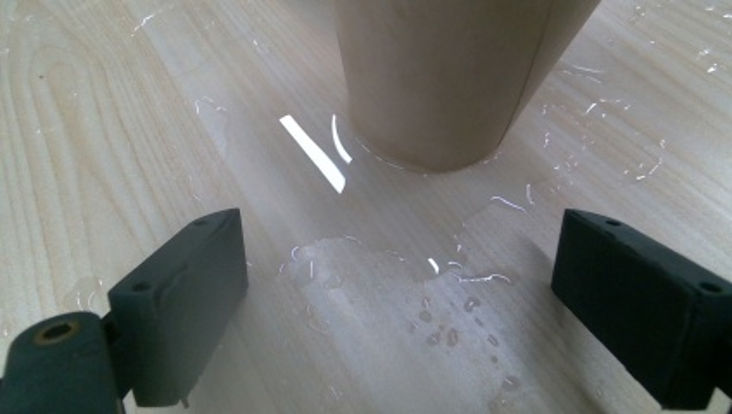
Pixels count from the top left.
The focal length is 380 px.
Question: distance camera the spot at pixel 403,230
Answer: Around 4in.

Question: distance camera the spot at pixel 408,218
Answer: Around 4in.

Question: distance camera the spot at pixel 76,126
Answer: Around 5in.

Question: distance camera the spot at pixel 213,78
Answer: Around 6in.

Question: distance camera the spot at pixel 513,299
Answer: Around 4in.

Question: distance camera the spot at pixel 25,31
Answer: Around 6in.

